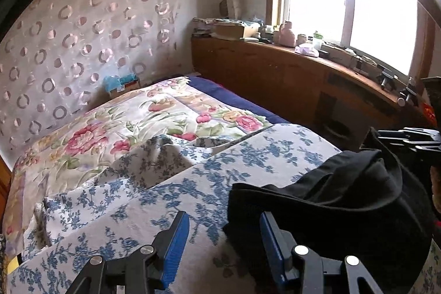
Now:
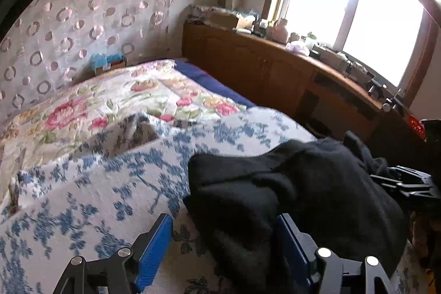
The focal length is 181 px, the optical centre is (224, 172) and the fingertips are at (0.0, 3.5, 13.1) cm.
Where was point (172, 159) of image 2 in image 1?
[206, 188]
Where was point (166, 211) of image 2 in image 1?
[206, 239]
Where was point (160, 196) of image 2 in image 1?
[199, 226]
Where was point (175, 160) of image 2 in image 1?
[209, 188]
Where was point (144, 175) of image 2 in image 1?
[181, 206]
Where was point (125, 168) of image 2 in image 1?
[160, 200]
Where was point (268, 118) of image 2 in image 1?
[291, 134]
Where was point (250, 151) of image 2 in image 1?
[279, 173]
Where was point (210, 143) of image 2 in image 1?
[240, 167]
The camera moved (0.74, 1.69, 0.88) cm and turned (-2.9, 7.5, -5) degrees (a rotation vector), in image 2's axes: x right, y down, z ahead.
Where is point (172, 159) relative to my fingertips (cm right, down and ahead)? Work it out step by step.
Match in image 1: (206, 188)
Lens distortion: small
Corrected for the turn = (206, 188) rotated by (2.9, -7.5, 5) degrees = (181, 176)
Parallax in y = 176 - 159 = 17 px
Pixels from centre = 176 - 172 = 4 px
Depth = (focal length * move down - pixels from centre * move ahead) / parallax = (181 * 1.69 - 4 * 0.88) / 17 = (305.89 - 3.52) / 17 = 302.37 / 17 = 17.8 cm
Right of the camera ≈ -5.3 cm
Down from the camera ≈ -1.3 cm
Offset = (right, down, depth) - fingertips = (-5.3, -1.3, 17.8) - (0.0, 3.5, 13.1) = (-5.3, -4.8, 4.7) cm
Between the fingers? no
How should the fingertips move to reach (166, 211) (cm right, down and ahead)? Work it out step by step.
Match in image 1: (206, 239)
Lens distortion: too large to triangulate
Depth ≈ 13.8 cm
Right of the camera ≈ -4.7 cm
Down from the camera ≈ 3.1 cm
Offset = (right, down, depth) - fingertips = (-4.7, 3.1, 13.8) - (0.0, 3.5, 13.1) = (-4.7, -0.4, 0.7) cm
Between the fingers? maybe
